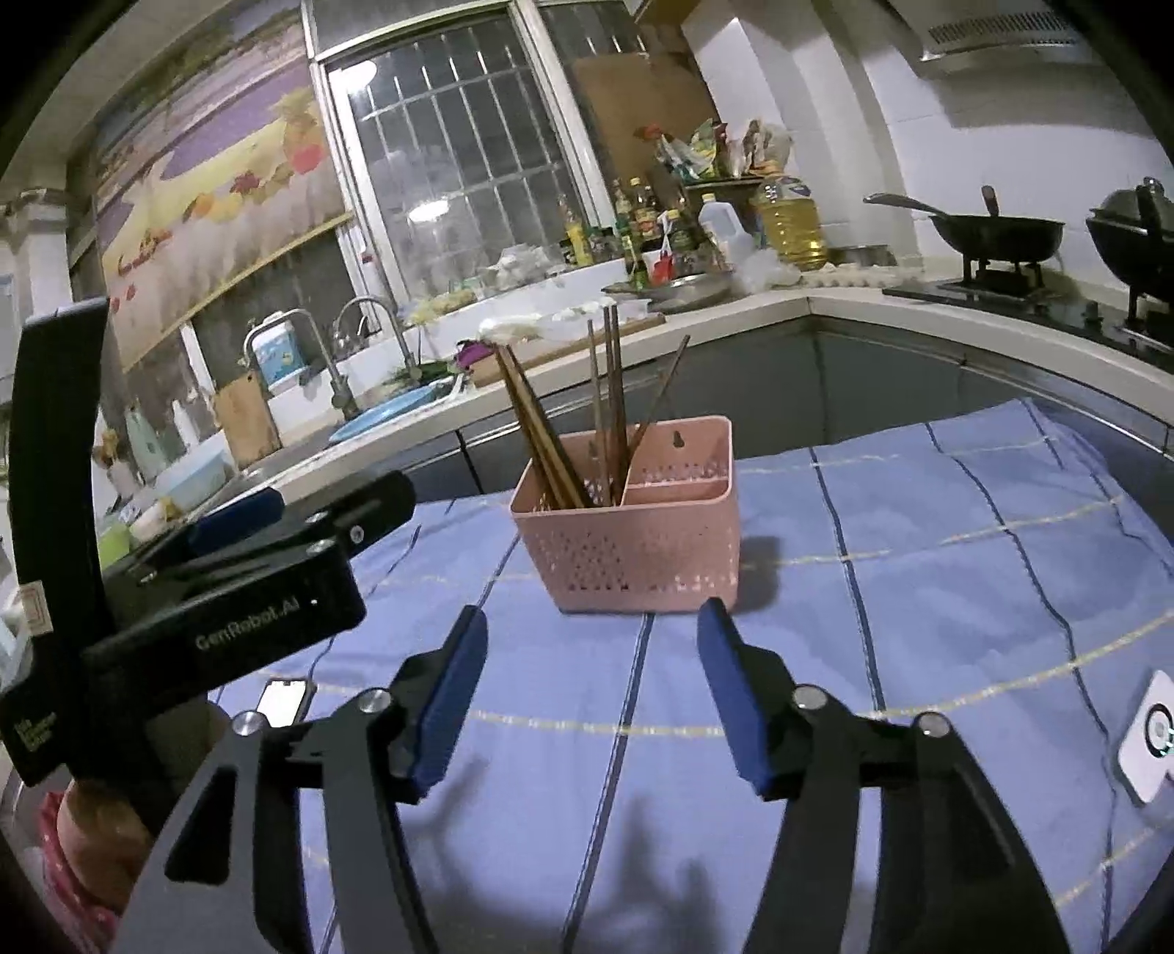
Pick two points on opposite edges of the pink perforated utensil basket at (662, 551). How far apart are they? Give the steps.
Real size: about 15.7 cm
Edges: (518, 529), (737, 510)
Size in the image = sqrt((737 - 518)^2 + (529 - 510)^2) = 220 px
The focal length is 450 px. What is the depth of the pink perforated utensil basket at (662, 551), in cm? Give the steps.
Distance from the camera = focal length * real size / size in the image = 450 * 15.7 / 220 = 32.1 cm
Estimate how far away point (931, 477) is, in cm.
36.1
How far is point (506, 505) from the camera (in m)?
0.565
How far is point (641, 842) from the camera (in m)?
0.196
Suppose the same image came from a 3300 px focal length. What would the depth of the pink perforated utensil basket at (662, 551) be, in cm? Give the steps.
Distance from the camera = focal length * real size / size in the image = 3300 * 15.7 / 220 = 235.5 cm
